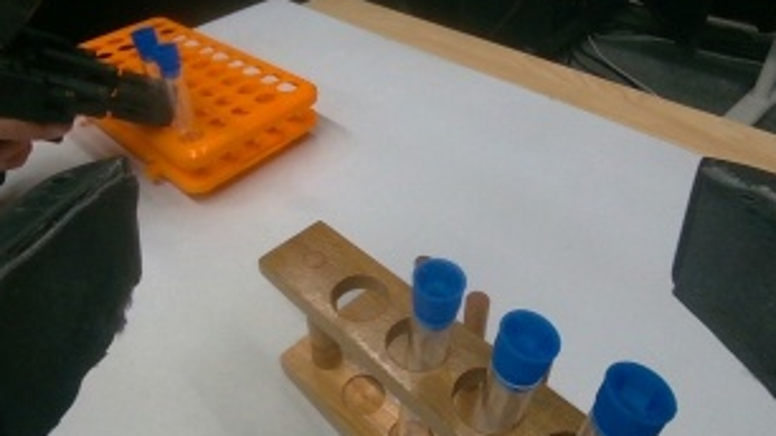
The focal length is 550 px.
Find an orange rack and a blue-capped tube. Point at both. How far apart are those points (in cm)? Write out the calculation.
Orange rack: at (249, 100), depth ~ 41.7 cm
Blue-capped tube: at (526, 343), depth ~ 15.1 cm
Gap across the image ~ 15.2 cm
Depth gap = 41.7 - 15.1 = 26.6 cm
Distance = sqrt(gap across the image**2 + depth gap**2) = sqrt(15.2**2 + 26.6**2) = 30.6 cm
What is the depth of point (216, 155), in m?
0.38
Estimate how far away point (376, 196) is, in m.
0.39
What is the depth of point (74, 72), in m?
0.38
